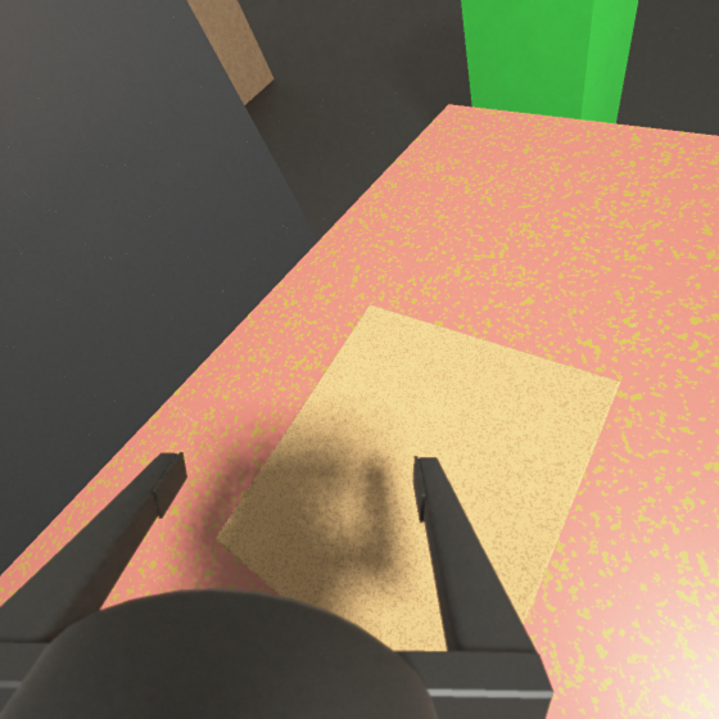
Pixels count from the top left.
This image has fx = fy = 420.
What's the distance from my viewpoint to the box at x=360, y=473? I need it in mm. Roughly 174mm from the viewpoint.
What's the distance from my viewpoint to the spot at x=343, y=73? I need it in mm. Roughly 2277mm from the viewpoint.
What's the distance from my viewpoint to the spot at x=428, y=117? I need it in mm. Roughly 1800mm from the viewpoint.
